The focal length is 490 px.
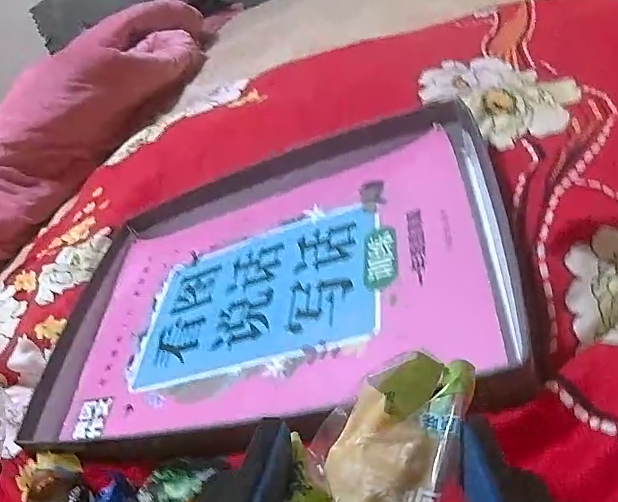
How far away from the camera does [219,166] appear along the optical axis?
1.623 ft

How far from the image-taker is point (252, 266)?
1.058ft

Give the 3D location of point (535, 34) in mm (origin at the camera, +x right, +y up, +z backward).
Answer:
(235, 243, -454)

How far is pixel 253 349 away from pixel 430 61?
37.3cm

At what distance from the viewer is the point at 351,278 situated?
0.27 metres

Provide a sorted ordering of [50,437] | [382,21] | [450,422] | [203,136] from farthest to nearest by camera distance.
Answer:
[382,21] > [203,136] > [50,437] > [450,422]

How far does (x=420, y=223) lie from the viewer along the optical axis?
277 mm

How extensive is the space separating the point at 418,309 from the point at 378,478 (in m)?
0.13

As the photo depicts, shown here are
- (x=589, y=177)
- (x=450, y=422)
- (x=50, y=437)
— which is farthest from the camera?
(x=50, y=437)

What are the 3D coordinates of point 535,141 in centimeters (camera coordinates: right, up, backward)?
(14.4, 7.4, -28.7)

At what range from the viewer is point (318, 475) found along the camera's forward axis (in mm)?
112

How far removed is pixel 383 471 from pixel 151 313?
0.27 m

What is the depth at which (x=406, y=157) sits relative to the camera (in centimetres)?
32.9

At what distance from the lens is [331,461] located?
114 mm

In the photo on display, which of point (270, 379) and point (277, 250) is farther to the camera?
point (277, 250)

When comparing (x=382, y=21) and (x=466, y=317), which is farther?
(x=382, y=21)

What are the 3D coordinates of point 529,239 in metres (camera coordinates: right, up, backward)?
(0.103, 0.007, -0.215)

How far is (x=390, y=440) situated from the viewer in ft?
0.36

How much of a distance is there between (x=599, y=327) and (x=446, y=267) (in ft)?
0.27

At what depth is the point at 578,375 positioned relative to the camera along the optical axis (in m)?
0.16

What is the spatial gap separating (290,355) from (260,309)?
0.05 m

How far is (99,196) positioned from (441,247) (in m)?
0.51

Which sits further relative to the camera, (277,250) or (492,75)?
(492,75)
